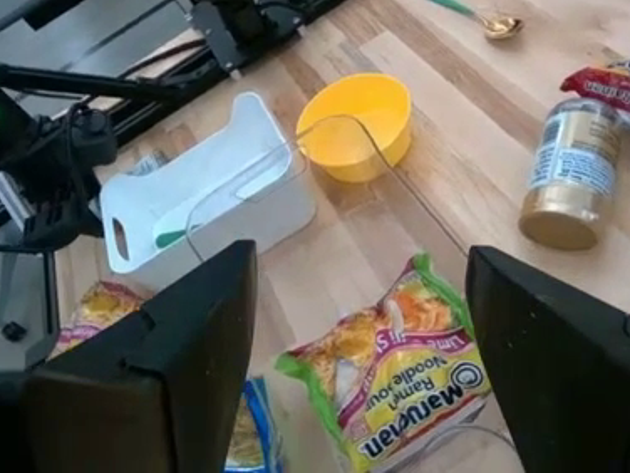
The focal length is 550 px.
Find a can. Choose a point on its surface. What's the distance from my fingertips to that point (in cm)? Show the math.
Where the fingertips would meet: at (366, 265), depth: about 10.9 cm
Can: at (565, 215), depth: about 38.4 cm
Ahead = object depth - fingertip depth = 38.4 - 10.9 = 27.5 cm
Right of the fingertips: about 16.8 cm
Down from the fingertips: about 1.2 cm
Distance = sqrt(ahead^2 + right^2 + down^2) = sqrt(27.5^2 + 16.8^2 + 1.2^2) = 32.2 cm
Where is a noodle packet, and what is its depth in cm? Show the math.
Position in the image: (392, 374)
Edges: (355, 312), (438, 434)
Apparent span = sqrt((438 - 355)^2 + (434 - 312)^2) = 148 px
True span: about 9.7 cm
Distance from the camera = focal length * true span / apparent span = 550 * 9.7 / 148 = 36.0 cm
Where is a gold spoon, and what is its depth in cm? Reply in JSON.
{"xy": [501, 27], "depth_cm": 58.2}
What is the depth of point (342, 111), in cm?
56.7
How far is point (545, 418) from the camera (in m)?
0.077
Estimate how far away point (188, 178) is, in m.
0.607
